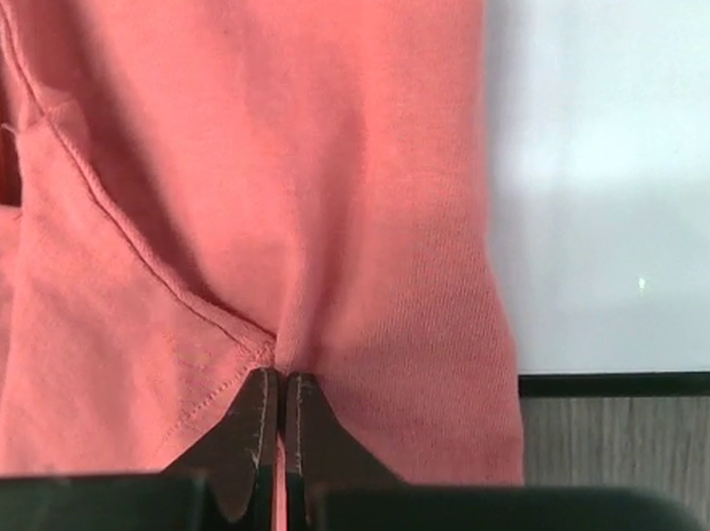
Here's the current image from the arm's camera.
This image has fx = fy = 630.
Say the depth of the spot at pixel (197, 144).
Approx. 13.9 cm
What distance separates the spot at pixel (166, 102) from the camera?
Approx. 13.9 cm
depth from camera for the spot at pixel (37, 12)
Approx. 13.5 cm
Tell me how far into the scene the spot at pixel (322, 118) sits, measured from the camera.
Approx. 13.6 cm
